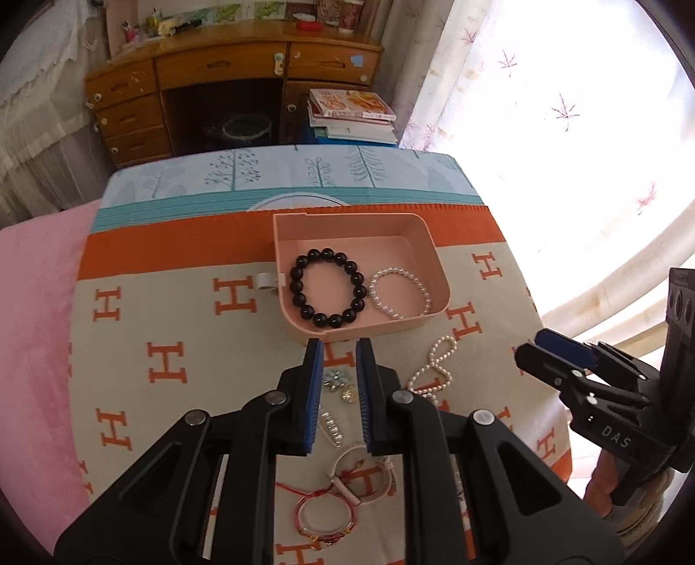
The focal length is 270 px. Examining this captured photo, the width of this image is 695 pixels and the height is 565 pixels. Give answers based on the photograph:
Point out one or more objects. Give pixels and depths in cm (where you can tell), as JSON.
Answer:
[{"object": "pink tray", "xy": [300, 225], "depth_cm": 32.3}, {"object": "rhinestone clip", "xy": [331, 426], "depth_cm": 25.2}, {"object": "small pearl bracelet", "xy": [400, 291]}, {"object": "pink blanket", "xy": [35, 326]}, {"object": "pearl necklace", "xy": [435, 370]}, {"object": "wooden desk", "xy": [235, 82]}]

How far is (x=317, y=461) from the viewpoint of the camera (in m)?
0.23

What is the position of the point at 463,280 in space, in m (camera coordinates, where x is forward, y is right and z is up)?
(0.373, 0.185, -0.011)

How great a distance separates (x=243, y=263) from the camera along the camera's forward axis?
0.32 meters

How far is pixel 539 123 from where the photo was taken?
0.35 metres

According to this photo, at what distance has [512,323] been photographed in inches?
13.92

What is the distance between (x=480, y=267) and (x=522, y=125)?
32.7 cm

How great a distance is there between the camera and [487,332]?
0.34 m

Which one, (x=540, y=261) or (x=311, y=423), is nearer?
(x=311, y=423)

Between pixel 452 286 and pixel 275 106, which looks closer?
pixel 452 286

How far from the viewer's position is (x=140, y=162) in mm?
986

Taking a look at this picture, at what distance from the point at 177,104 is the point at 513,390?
151.8 centimetres

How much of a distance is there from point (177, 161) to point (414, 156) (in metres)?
0.47

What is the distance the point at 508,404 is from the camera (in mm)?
289

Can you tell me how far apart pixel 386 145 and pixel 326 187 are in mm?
577

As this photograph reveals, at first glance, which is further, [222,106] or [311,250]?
[222,106]

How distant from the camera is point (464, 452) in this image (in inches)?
2.33

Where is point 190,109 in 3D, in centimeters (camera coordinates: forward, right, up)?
(101.8, -77.4, 84.2)
